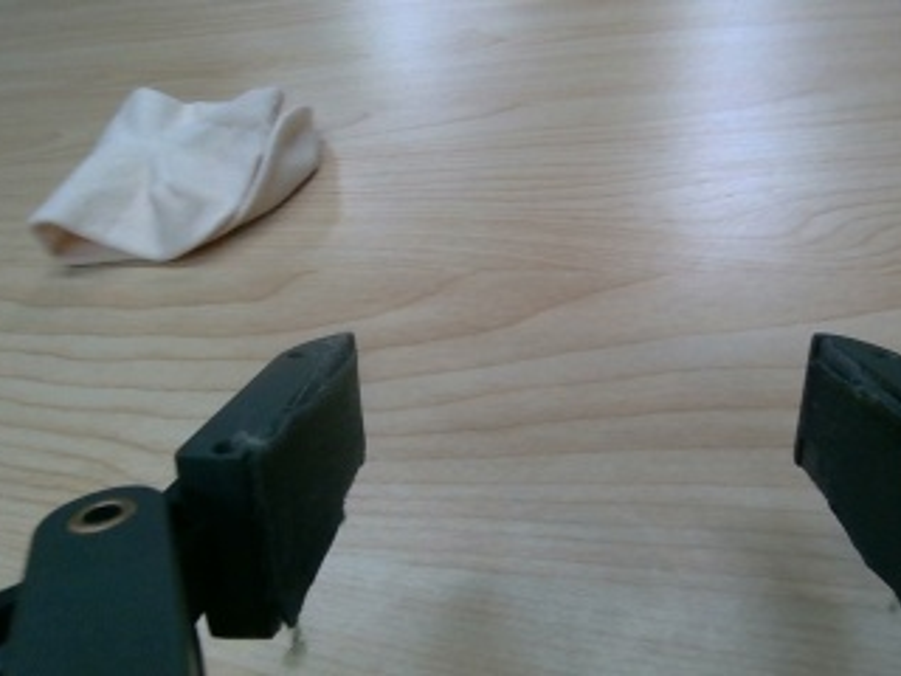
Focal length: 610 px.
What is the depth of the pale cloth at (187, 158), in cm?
20.8
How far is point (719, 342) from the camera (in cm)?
14.9
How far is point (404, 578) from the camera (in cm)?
12.2
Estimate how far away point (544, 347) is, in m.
0.157
